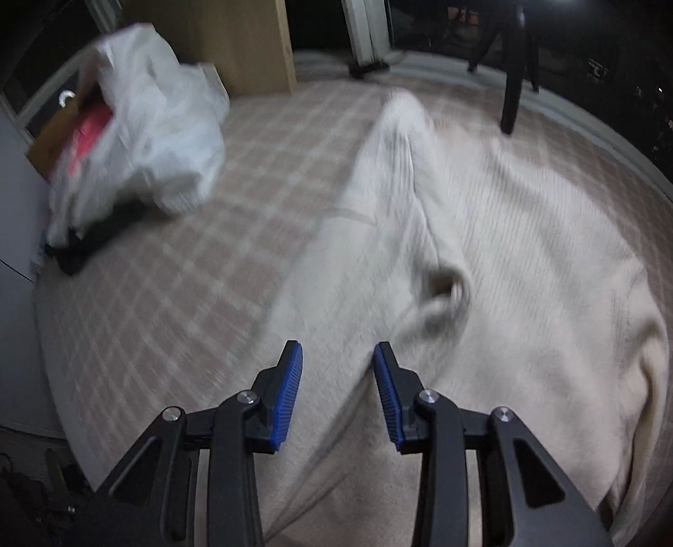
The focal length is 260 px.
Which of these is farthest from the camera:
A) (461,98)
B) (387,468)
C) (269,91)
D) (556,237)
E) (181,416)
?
(269,91)

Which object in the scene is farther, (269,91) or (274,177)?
(269,91)

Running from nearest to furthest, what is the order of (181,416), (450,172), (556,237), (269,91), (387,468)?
(181,416), (387,468), (556,237), (450,172), (269,91)

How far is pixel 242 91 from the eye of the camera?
0.360m

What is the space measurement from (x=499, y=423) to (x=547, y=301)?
13.0 centimetres

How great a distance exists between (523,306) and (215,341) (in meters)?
0.226

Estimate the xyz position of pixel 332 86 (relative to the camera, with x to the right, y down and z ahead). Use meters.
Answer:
(-0.007, -0.302, 0.324)

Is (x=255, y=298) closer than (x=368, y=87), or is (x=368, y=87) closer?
(x=255, y=298)

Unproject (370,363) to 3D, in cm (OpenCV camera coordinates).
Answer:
(1.8, 4.3, 12.9)

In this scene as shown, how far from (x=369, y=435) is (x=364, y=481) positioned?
30mm

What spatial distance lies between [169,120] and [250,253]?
210mm

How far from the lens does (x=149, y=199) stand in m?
0.243

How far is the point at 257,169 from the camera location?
0.864 feet

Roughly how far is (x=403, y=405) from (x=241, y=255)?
185mm

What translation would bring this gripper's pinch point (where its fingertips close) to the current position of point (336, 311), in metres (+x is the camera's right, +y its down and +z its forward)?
(-0.001, -0.019, 0.014)

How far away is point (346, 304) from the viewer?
144mm

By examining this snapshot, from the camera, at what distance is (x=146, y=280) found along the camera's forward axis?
0.232m

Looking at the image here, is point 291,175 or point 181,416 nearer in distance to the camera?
point 181,416

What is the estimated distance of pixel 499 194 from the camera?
18.4 cm

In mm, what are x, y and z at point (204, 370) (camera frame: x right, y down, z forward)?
(-101, 69, 171)

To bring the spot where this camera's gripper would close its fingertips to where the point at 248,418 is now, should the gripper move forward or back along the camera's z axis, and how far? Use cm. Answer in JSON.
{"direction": "back", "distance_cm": 5.7}

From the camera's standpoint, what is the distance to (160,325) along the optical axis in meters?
0.202

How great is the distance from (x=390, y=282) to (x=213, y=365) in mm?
140

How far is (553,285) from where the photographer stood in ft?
0.469

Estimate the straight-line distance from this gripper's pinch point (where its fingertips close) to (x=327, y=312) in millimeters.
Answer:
24

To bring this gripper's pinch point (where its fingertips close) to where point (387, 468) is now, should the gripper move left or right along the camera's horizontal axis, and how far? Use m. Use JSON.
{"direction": "right", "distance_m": 0.027}

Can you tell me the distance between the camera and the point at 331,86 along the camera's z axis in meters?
0.326
